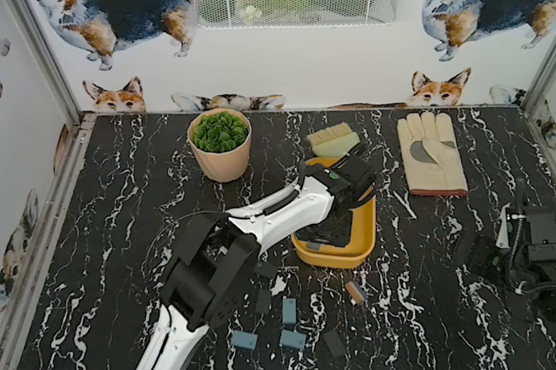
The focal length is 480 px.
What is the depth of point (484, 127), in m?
1.21
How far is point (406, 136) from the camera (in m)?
1.18
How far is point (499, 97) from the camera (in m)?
1.27
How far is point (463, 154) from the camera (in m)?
1.15
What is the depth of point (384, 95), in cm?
126.1
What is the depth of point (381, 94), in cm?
125.5
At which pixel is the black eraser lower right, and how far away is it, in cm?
(332, 342), 86.4 cm
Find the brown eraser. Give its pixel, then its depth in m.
(353, 290), 0.924 m
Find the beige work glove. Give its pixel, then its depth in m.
(429, 140), 1.160 m
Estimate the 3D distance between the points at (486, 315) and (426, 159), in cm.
37.7
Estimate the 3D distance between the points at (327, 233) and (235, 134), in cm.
32.8
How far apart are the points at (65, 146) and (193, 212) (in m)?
0.43
